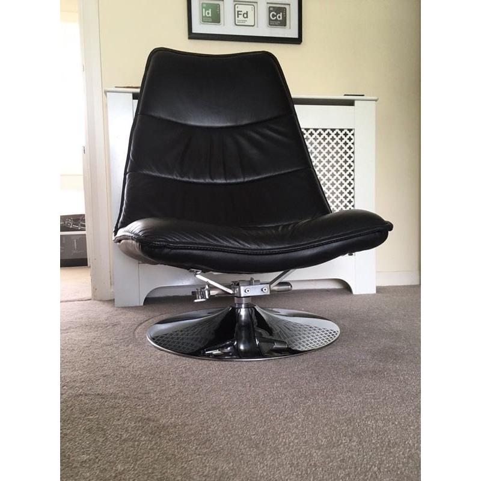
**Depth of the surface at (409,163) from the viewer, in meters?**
about 2.81 m

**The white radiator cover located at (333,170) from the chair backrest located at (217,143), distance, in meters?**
about 0.55 m

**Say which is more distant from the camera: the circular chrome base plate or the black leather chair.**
the black leather chair

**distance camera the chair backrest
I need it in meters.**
about 2.16 m

